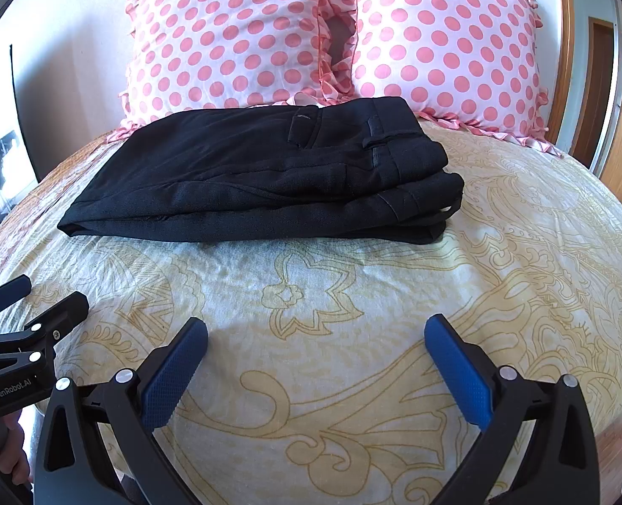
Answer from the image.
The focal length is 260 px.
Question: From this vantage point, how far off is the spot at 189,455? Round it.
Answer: 7 cm

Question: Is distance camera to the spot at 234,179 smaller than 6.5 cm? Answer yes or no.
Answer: no

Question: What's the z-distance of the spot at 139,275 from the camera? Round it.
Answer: 14 cm

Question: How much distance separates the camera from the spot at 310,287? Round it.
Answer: 13 cm

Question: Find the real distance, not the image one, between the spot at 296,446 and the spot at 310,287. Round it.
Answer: 7 cm

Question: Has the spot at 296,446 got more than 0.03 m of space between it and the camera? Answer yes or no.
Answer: yes

